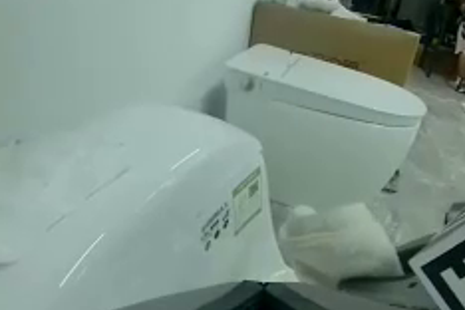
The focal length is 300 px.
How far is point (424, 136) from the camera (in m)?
1.925
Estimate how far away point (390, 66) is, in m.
1.419
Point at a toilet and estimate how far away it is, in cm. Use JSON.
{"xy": [84, 239], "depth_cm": 14.8}
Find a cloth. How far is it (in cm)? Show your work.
Pixel: (346, 239)
Opposite edges: (283, 252), (387, 235)
Span in the image = sqrt((387 - 283)^2 + (252 - 235)^2) = 105 px
Real span ≈ 9.4 cm
Distance from the camera = focal length * real span / span in the image = 300 * 9.4 / 105 = 26.9 cm
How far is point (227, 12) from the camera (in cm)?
111.6
